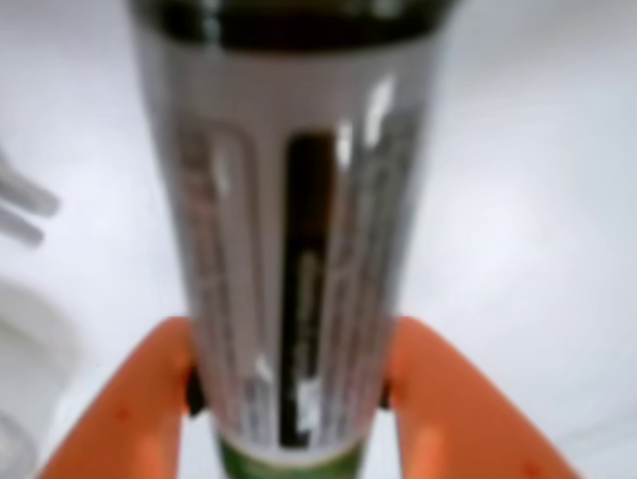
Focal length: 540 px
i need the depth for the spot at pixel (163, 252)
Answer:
About 0.101 metres.
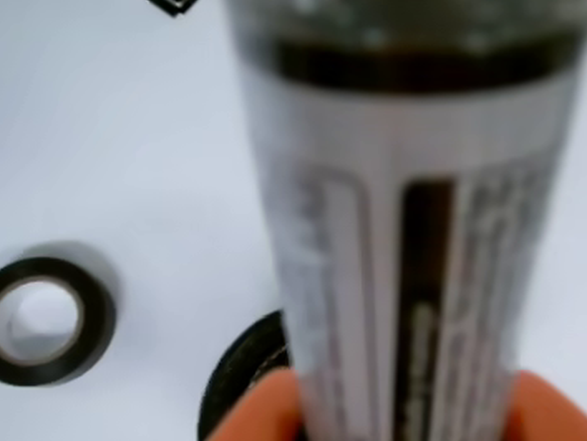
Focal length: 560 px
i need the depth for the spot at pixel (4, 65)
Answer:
About 0.356 metres.
